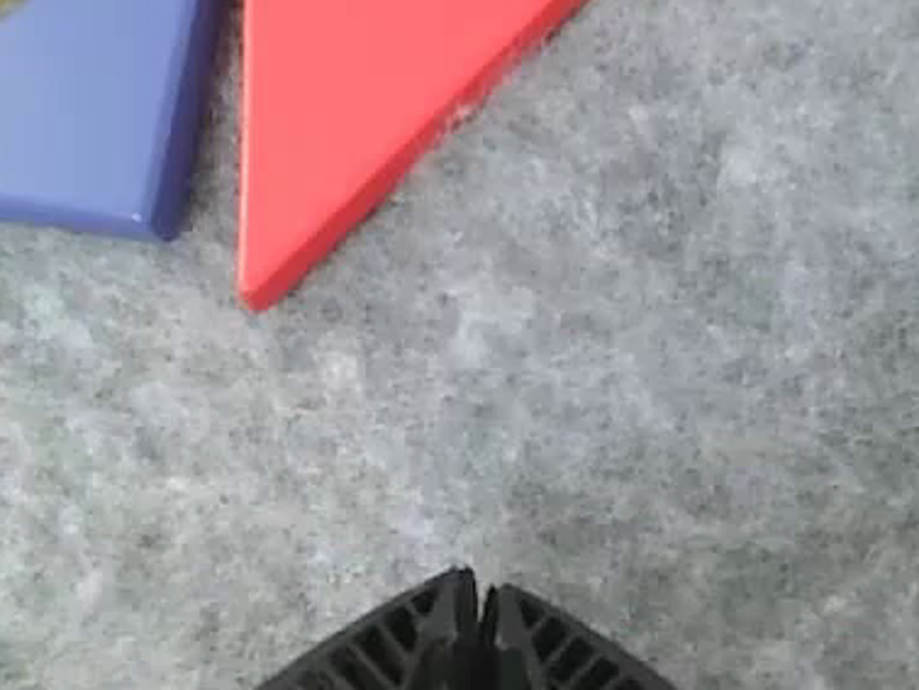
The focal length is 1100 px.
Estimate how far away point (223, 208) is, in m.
0.14
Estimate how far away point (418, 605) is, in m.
0.12
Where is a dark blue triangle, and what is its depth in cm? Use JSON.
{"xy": [62, 120], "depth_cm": 13.7}
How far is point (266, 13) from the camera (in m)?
0.14
